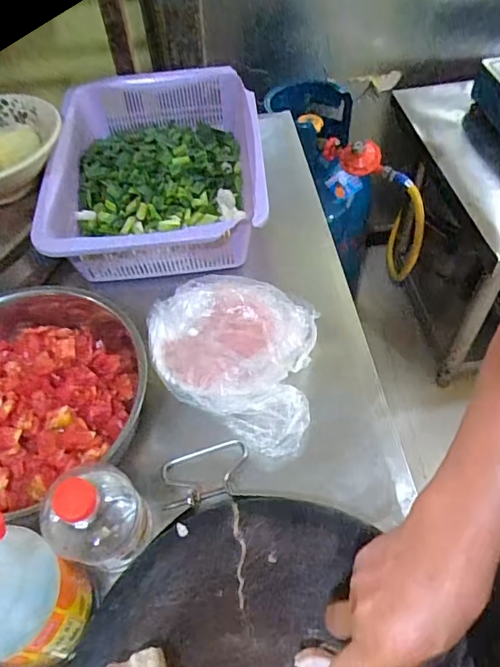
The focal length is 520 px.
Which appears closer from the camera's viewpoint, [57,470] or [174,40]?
[57,470]

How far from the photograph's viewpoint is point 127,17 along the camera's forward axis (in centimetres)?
111.3

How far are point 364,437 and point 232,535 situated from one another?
169mm

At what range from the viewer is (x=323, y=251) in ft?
3.877

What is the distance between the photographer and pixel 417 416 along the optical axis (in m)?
1.341

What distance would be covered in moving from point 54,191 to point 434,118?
3.034 ft

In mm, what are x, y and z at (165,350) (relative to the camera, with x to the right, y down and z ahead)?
(-92, 18, 568)

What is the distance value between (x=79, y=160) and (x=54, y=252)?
240 millimetres

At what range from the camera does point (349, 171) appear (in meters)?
1.146

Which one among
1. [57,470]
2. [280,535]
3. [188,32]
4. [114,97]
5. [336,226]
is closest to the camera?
[280,535]

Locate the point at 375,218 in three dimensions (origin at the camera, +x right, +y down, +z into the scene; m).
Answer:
(0.306, -0.282, 1.276)

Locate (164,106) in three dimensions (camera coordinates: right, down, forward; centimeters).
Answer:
(-14.2, -37.7, 86.5)

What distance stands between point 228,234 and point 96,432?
26.5 centimetres

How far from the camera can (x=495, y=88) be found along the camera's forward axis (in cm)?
112.2

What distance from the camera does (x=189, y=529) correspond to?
46.4cm

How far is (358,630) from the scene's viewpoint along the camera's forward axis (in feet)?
1.067

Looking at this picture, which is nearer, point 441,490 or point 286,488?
point 441,490

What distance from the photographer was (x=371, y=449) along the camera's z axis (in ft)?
1.735

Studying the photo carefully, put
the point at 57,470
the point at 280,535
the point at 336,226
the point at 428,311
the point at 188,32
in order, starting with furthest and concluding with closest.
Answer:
the point at 428,311 > the point at 336,226 > the point at 188,32 > the point at 57,470 > the point at 280,535

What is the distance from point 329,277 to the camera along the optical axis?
1.235m

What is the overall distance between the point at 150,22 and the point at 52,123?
55.7 cm

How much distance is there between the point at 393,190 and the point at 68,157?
2.424ft

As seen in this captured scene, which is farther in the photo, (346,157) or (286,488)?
(346,157)
